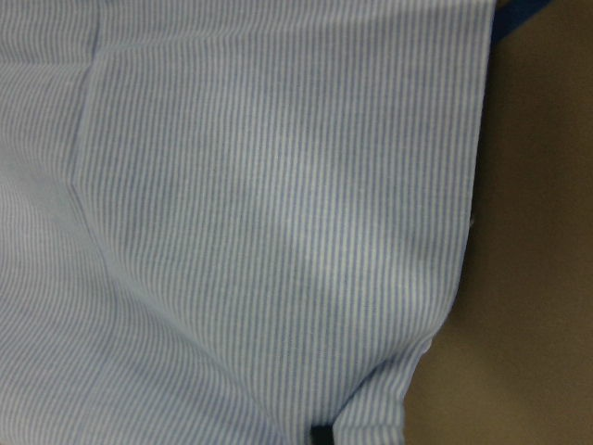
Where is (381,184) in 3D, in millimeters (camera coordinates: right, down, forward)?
(31, -13, 159)

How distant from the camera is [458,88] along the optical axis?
0.155 m

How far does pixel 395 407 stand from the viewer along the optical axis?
151mm

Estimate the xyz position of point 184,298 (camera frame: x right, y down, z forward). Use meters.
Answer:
(-0.047, 0.032, 0.178)

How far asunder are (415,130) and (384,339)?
0.078 metres

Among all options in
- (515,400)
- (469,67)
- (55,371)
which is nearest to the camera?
(469,67)

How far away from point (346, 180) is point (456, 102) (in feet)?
0.159

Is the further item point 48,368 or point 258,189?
point 48,368

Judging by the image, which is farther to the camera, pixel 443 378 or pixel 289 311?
pixel 443 378

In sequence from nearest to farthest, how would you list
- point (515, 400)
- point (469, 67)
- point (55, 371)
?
point (469, 67), point (515, 400), point (55, 371)

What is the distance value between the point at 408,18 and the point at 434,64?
0.76 inches

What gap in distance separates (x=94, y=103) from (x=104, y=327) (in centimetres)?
10.7

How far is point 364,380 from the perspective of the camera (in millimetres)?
160

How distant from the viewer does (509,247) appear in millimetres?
173

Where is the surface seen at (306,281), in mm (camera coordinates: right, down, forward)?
(3, 23, 163)

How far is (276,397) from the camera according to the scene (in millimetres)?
163

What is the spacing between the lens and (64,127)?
197 millimetres

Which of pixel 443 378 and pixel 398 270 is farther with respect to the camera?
pixel 443 378

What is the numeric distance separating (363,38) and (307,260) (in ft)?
0.285

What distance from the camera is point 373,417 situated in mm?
150

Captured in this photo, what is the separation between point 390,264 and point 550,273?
6.8 centimetres

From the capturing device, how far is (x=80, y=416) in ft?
0.629

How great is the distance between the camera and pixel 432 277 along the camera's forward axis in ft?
0.514
